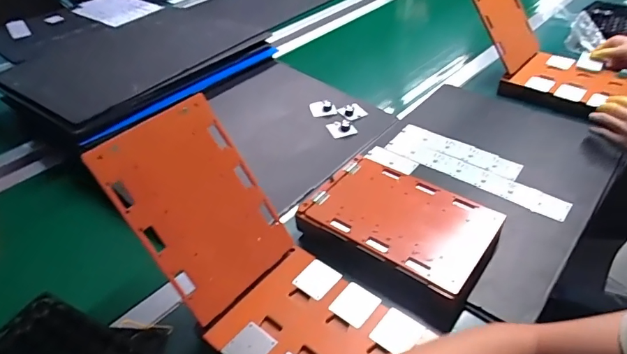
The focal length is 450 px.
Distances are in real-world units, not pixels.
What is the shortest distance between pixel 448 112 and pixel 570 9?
0.540 m

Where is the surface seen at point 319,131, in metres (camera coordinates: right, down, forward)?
(0.011, -0.086, 0.855)

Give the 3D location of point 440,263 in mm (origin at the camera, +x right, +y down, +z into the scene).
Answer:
(159, 107, 555)

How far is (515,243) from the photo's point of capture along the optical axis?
61.6 cm

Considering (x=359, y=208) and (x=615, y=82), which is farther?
(x=615, y=82)

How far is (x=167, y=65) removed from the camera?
1171mm

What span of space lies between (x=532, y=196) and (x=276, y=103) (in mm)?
488

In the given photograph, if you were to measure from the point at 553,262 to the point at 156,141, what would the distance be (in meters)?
0.529

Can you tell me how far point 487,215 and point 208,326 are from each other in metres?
0.391

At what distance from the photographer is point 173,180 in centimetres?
51.8

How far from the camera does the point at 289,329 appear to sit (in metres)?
0.522

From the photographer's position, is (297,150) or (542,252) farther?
(297,150)

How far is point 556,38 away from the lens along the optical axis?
1014 mm

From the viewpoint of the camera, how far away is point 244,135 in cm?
84.2

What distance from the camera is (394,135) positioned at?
32.89 inches

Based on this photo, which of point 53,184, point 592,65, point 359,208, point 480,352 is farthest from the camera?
point 592,65

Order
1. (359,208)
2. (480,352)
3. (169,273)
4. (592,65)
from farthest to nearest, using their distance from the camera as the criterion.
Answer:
(592,65) > (359,208) > (169,273) > (480,352)

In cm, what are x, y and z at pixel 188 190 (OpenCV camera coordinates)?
(-14.8, 1.6, 52.9)

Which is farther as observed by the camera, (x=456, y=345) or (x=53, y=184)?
(x=53, y=184)

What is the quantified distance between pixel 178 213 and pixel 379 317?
10.45 inches

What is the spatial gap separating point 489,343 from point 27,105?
880 mm

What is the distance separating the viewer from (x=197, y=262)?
1.717ft

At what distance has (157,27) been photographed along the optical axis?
44.15 inches
